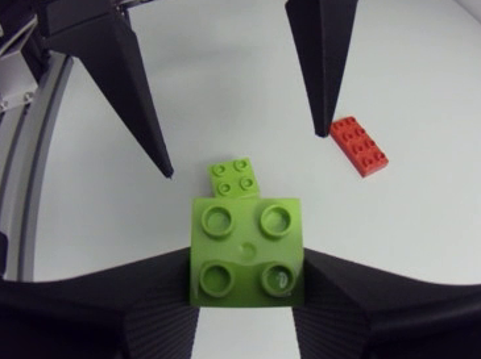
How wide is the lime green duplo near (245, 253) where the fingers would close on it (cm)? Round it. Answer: 3cm.
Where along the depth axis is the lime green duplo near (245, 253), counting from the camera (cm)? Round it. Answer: 8cm.
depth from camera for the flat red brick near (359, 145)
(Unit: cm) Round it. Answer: 27cm.
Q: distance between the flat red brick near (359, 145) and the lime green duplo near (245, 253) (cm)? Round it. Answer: 22cm.
